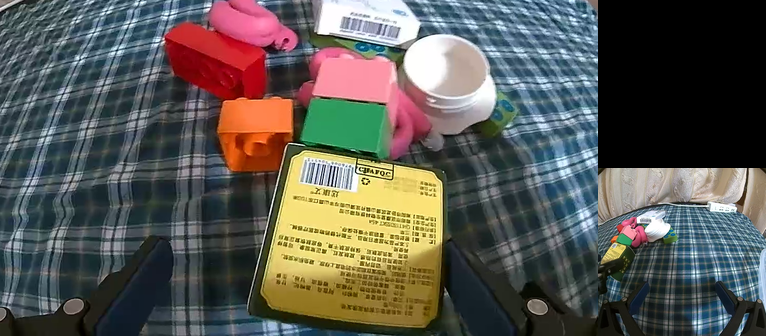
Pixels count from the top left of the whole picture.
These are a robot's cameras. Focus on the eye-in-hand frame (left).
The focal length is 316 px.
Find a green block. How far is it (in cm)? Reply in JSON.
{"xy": [347, 126], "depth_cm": 12.1}
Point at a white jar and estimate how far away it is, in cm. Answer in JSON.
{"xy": [449, 84], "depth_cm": 15.5}
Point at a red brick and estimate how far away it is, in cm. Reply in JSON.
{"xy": [215, 60], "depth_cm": 15.5}
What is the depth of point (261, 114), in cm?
13.3
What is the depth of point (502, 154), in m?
0.161
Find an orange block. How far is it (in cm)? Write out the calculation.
Position in the image: (255, 132)
Endpoints: (217, 134), (294, 134)
Size in the image = 294 - 217 = 77 px
Real size ≈ 3.2 cm
Depth = focal length * real size / size in the image = 316 * 3.2 / 77 = 13.1 cm
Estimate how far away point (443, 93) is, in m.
0.153
